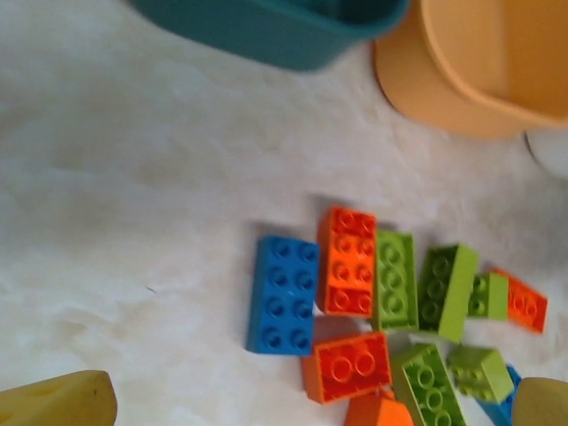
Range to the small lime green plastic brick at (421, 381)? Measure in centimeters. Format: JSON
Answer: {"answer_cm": 25.6}
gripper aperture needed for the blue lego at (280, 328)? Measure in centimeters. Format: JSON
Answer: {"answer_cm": 3.5}
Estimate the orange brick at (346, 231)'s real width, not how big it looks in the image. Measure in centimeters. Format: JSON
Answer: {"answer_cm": 3.4}
